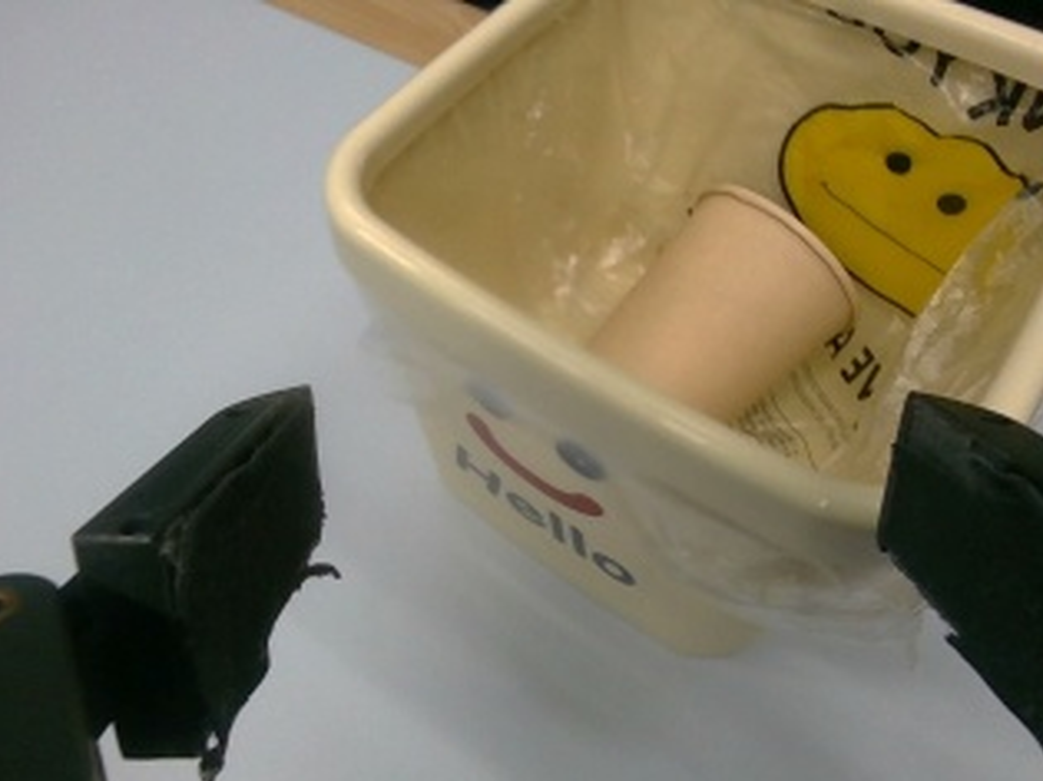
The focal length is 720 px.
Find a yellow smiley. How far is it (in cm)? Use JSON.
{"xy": [889, 183], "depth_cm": 23.5}
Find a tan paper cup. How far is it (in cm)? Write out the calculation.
Position in the image: (730, 306)
Opposite edges: (660, 260), (796, 366)
Span in pixels = sqrt((796 - 660)^2 + (366 - 260)^2) = 172 px
Real span: about 5.8 cm
Depth = focal length * real span / span in pixels = 720 * 5.8 / 172 = 24.3 cm
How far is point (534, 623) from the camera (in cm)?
25.5
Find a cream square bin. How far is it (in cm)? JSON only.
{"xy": [557, 498], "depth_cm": 20.0}
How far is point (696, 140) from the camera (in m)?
0.268
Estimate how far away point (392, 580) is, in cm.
26.4
